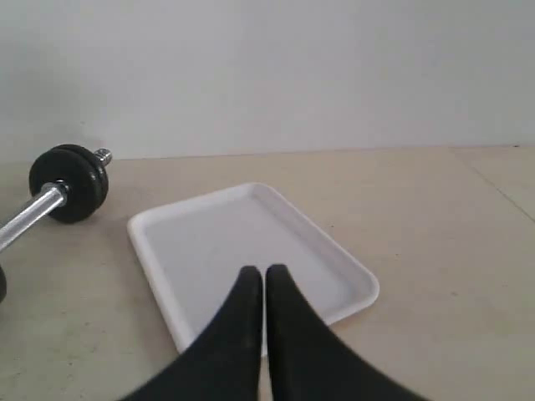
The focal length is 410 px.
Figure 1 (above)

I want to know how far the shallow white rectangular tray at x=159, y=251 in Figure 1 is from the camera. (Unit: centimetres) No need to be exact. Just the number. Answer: 47
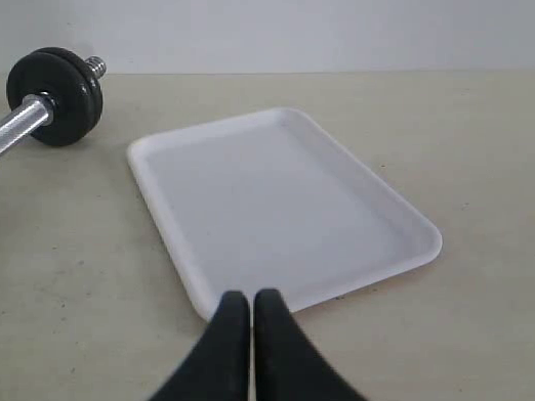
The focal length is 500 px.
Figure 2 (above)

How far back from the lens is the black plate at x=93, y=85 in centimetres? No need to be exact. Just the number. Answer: 48
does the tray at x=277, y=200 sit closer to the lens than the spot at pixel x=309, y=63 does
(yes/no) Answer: Yes
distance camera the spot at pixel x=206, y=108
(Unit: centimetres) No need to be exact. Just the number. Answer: 59
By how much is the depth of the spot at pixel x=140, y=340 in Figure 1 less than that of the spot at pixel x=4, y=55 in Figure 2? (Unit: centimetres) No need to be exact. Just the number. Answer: 29
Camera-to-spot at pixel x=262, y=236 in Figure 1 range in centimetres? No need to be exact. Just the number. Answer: 49
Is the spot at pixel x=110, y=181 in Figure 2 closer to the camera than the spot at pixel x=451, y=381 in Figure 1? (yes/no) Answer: No
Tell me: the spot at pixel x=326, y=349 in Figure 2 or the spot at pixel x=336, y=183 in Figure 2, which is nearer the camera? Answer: spot at pixel x=326, y=349 in Figure 2
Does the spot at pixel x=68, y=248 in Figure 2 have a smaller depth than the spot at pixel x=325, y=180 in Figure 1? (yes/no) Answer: Yes
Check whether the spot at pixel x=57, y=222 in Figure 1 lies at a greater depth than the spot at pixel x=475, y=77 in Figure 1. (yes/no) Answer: No
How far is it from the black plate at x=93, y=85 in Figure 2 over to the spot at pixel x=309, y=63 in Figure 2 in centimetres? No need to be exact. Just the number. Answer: 30
